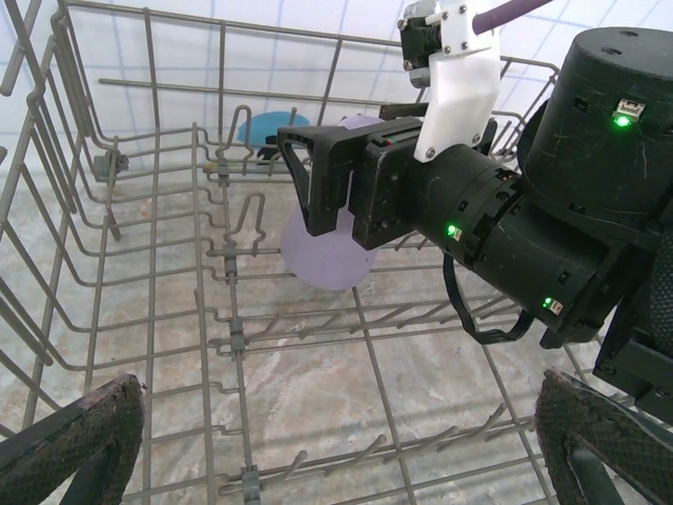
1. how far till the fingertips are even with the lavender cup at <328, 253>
218 millimetres
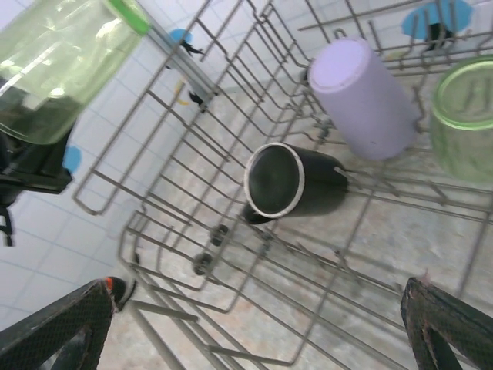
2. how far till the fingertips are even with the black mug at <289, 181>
208 millimetres
